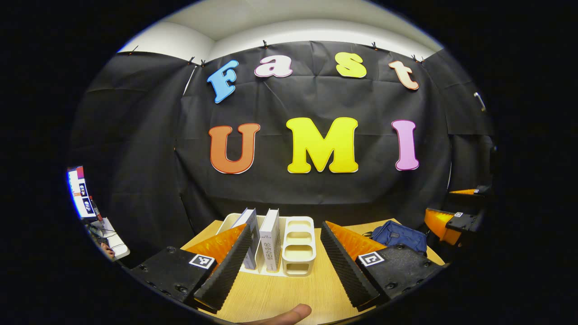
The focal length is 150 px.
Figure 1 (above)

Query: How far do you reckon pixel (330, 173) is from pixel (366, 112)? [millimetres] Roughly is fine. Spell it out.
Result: Three hundred sixty-six millimetres.
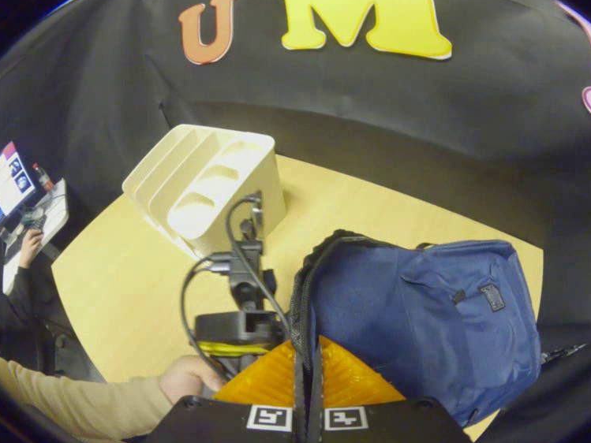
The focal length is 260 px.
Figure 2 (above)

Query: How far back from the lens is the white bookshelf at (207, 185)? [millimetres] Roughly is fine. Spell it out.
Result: Four hundred fifty-five millimetres.
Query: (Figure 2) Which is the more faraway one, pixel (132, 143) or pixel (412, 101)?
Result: Pixel (132, 143).
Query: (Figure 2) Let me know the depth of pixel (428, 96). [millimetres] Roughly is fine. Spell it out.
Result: Three hundred fifty-five millimetres.
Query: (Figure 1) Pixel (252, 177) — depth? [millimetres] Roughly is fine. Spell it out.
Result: Six hundred forty-three millimetres.
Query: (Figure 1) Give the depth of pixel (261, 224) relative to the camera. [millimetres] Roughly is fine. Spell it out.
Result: Four hundred eighty-four millimetres.
